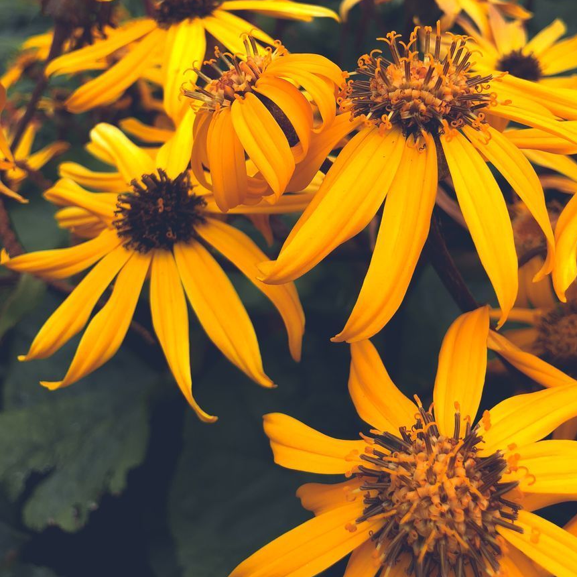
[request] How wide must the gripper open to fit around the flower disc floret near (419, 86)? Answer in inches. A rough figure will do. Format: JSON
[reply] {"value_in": 1}
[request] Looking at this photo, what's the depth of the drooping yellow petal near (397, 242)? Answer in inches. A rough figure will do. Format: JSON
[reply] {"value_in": 8}
